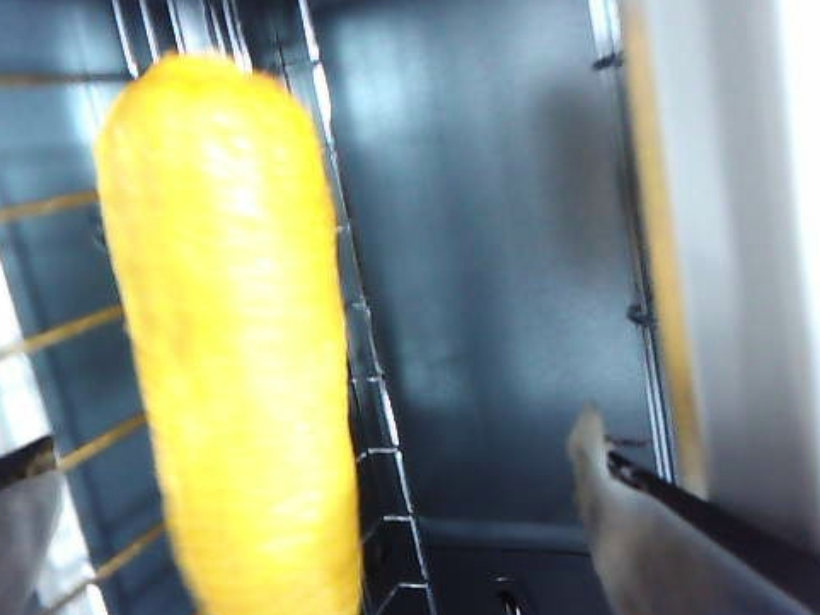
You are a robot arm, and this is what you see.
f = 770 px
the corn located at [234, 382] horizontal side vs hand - left
